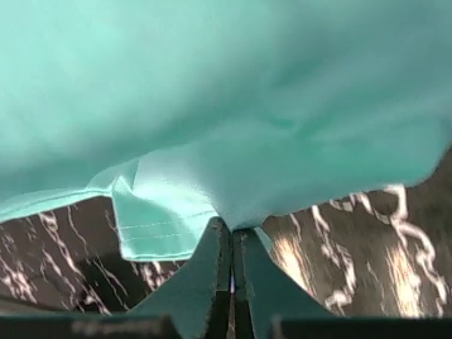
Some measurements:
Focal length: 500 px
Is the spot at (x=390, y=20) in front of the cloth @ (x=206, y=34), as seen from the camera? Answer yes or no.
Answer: Yes
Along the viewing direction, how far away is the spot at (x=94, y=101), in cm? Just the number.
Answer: 33.8
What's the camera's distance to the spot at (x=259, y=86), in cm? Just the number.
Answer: 26.2
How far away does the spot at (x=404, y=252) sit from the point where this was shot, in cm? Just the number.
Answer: 28.0
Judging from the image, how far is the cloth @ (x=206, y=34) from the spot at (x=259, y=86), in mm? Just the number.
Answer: 40
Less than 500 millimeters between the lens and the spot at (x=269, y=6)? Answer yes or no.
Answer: Yes
